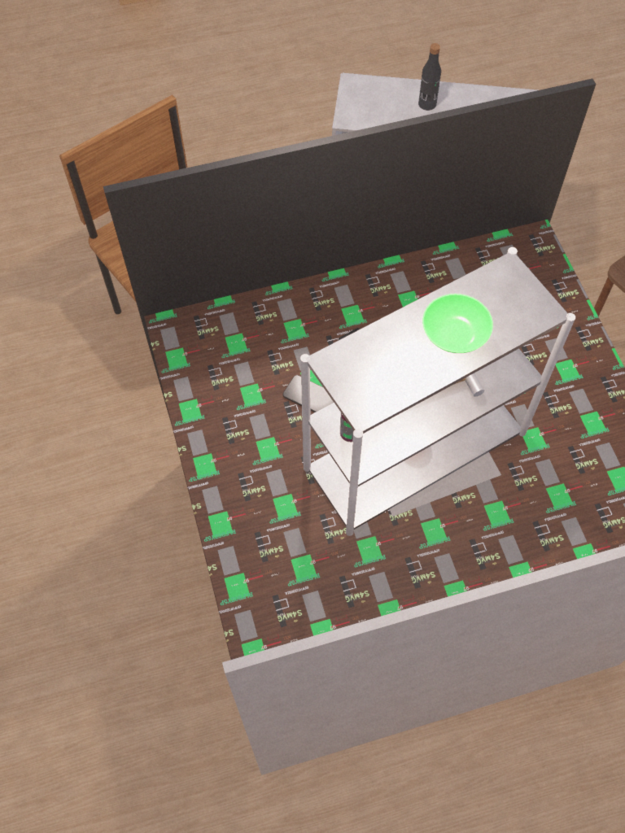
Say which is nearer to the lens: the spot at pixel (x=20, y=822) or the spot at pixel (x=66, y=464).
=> The spot at pixel (x=20, y=822) is in front.
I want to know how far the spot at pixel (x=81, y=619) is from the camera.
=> 3.13 metres, roughly.
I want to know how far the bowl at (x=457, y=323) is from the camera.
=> Somewhere near 1.92 metres.
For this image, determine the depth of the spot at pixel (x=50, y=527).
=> It's about 3.28 metres away.
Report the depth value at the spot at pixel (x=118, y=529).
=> I'd say 3.28 metres.
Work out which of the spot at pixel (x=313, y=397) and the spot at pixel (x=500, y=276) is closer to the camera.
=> the spot at pixel (x=500, y=276)
